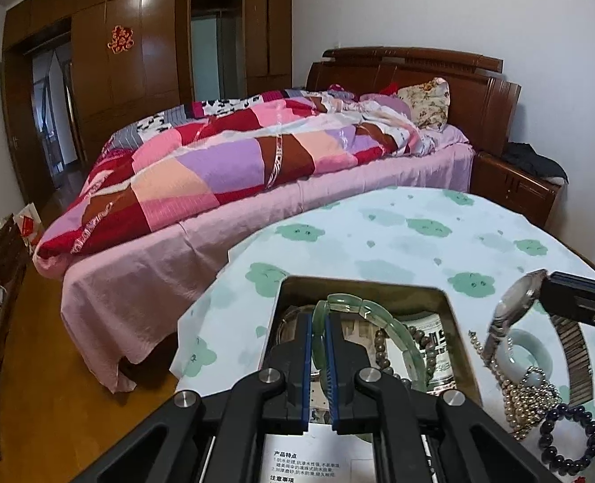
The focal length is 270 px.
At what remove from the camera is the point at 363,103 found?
4.387 ft

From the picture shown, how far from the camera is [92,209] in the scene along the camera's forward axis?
0.627 m

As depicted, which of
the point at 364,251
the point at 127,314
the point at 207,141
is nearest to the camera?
the point at 364,251

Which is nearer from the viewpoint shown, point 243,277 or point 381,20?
point 243,277

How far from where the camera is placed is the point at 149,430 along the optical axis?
0.165 ft

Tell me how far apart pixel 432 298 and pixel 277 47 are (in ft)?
11.667

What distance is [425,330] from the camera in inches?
8.85

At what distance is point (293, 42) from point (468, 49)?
233.8cm

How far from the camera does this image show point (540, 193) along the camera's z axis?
3.126 ft

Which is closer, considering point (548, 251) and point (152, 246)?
point (548, 251)

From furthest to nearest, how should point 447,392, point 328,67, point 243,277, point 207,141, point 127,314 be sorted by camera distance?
1. point 328,67
2. point 207,141
3. point 127,314
4. point 243,277
5. point 447,392

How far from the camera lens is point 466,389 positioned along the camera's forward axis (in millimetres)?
148

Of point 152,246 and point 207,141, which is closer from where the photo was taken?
point 152,246

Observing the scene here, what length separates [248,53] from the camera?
258.5 cm

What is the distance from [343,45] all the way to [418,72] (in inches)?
44.44

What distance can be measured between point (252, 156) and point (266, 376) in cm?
80.1

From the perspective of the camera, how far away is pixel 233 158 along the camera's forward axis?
780 millimetres

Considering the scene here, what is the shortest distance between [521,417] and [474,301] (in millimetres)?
149

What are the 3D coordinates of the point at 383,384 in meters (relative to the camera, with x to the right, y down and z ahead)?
(0.025, 0.042, 0.070)

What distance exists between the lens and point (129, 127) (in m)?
1.467

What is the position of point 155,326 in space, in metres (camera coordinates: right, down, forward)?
(-0.419, 0.245, 0.698)

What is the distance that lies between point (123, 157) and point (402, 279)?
124.2 centimetres

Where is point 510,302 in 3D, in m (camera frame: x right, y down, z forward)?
(0.104, 0.029, 0.102)
